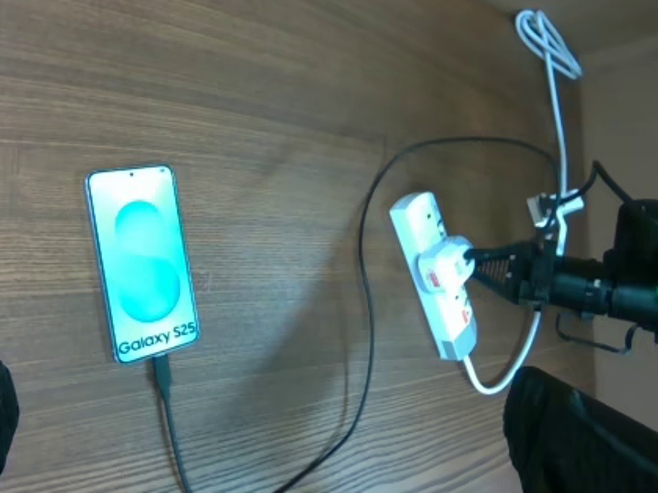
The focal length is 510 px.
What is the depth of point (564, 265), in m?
0.526
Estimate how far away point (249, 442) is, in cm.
44.0
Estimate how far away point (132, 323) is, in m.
0.378
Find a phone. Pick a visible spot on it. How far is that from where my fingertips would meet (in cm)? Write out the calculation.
Where the fingertips would meet: pixel (264, 392), depth ≈ 9.5 cm
Phone: pixel (148, 288), depth ≈ 38.7 cm
Ahead = object depth - fingertip depth = 38.7 - 9.5 = 29.2 cm
Right of the fingertips ≈ -9.1 cm
Down from the fingertips ≈ 2.4 cm
Total distance = sqrt(ahead^2 + right^2 + down^2) = sqrt(29.2^2 + (-9.1)^2 + 2.4^2) = 30.7 cm
